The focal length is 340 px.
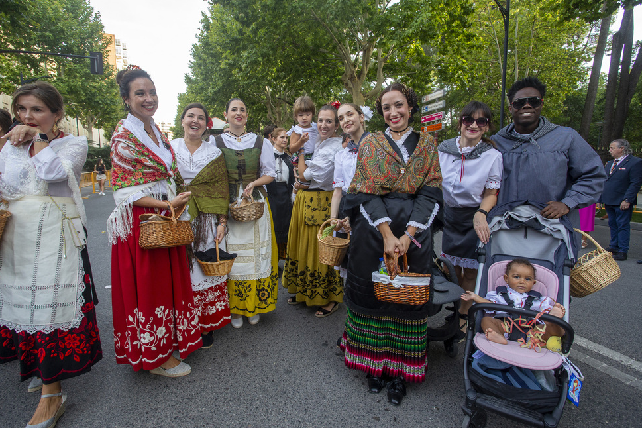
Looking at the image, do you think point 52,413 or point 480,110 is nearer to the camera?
point 52,413

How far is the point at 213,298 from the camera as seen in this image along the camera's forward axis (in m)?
3.17

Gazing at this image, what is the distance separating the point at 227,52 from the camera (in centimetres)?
1398

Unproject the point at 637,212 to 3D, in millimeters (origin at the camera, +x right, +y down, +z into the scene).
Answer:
(10721, -57, 11695)

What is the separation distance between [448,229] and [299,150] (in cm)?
189

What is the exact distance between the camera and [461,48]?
43.1ft

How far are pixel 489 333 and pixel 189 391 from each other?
2.13m

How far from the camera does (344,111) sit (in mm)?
3010

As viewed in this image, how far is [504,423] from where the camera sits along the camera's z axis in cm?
217

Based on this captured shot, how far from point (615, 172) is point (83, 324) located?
8.51m

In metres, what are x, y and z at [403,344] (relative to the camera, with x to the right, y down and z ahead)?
(0.58, 0.92, 2.42)

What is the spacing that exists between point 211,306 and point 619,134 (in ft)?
40.7

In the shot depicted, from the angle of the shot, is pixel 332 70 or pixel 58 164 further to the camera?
pixel 332 70

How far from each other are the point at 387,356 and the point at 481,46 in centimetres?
1847

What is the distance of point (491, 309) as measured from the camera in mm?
1935

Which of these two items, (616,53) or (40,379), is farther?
(616,53)

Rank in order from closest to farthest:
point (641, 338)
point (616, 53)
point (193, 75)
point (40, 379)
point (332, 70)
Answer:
point (40, 379) < point (641, 338) < point (616, 53) < point (332, 70) < point (193, 75)

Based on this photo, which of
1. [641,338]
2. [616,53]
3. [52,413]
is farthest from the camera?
[616,53]

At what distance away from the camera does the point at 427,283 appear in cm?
207

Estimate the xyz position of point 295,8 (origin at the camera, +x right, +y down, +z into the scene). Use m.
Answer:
(-0.85, -6.75, 11.22)

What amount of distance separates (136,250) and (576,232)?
11.0ft

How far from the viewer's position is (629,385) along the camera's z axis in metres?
2.54

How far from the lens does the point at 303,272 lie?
390 cm
